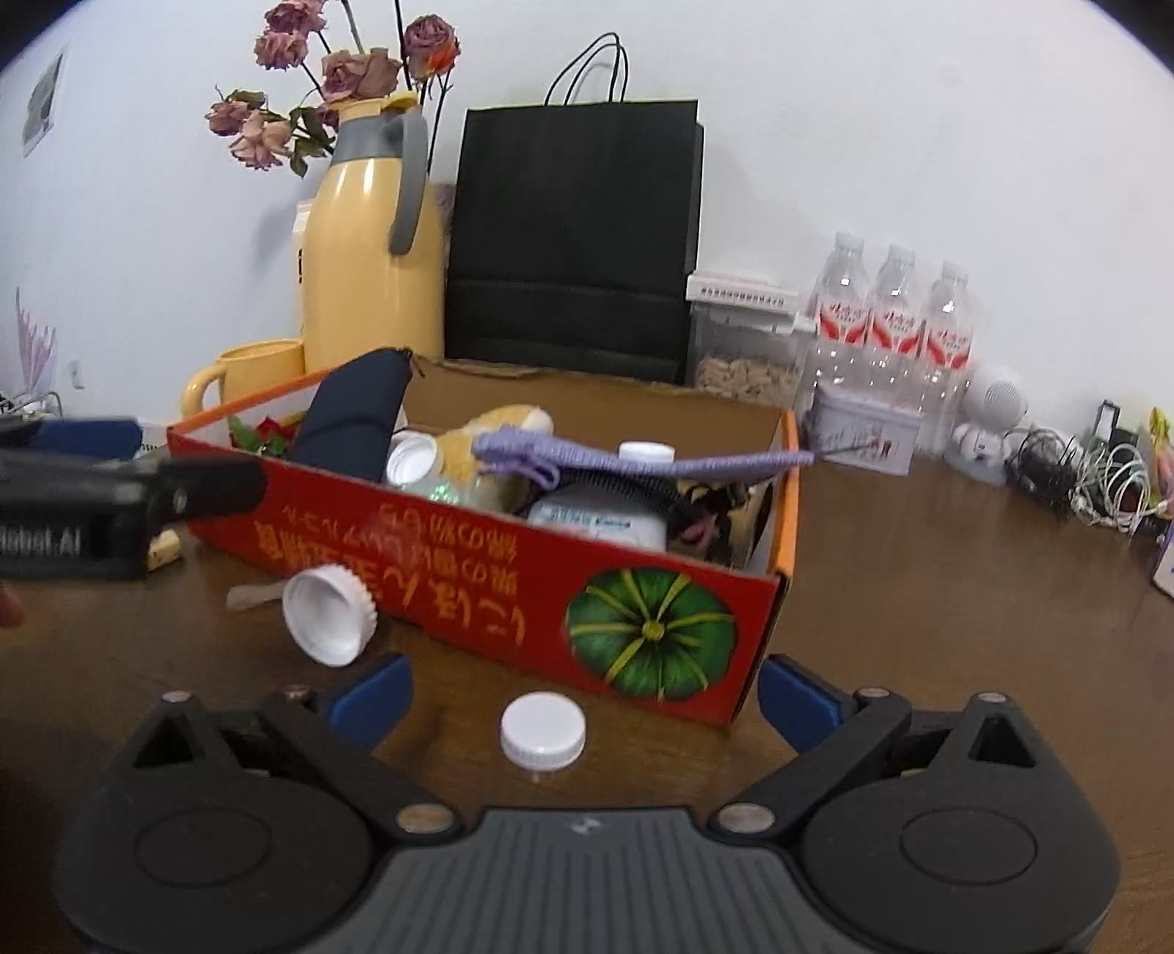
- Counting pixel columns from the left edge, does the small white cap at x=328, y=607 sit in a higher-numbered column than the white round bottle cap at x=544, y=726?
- no
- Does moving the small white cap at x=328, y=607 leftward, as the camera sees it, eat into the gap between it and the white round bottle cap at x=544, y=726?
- no
